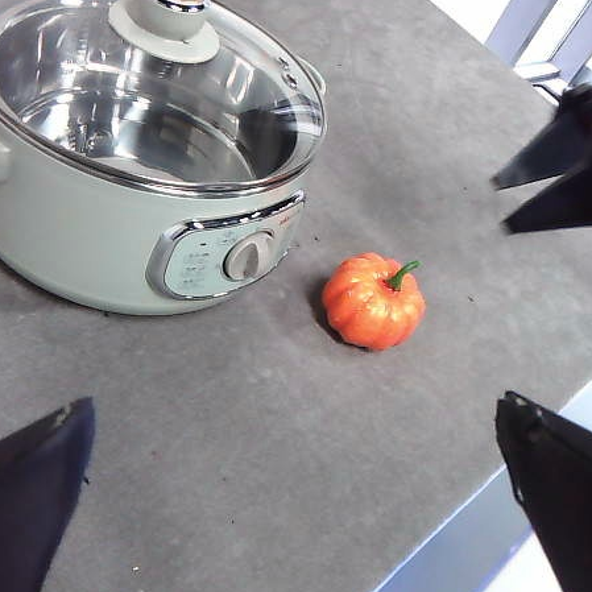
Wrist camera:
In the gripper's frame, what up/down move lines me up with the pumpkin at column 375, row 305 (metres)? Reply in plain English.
The gripper's vertical error to the pumpkin at column 375, row 305, expressed in its own frame, is 0.103 m down.
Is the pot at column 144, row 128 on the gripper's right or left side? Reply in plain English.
Aligning the TCP with the pot at column 144, row 128 requires a shift to the left.
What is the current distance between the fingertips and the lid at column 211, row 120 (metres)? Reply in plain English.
The lid at column 211, row 120 lies roughly 0.414 m from the fingertips.
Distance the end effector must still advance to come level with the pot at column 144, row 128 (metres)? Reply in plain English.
The remaining forward travel before the fingers are even with the pot at column 144, row 128 is 0.407 m.
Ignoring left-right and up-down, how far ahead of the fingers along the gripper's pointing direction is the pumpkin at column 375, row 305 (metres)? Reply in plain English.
The approach depth from the fingertips to the pumpkin at column 375, row 305 is about 0.325 m.
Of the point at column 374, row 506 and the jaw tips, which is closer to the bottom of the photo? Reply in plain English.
The point at column 374, row 506 is closer to the bottom edge than the jaw tips.
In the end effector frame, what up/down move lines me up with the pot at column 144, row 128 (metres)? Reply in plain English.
The up/down move of the end effector in its own frame that lines it up with the pot at column 144, row 128 is 0.025 m up.
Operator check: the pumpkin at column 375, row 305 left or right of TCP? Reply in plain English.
The pumpkin at column 375, row 305 is positioned to the gripper's right.
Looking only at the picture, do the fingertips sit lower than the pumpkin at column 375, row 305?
Yes.
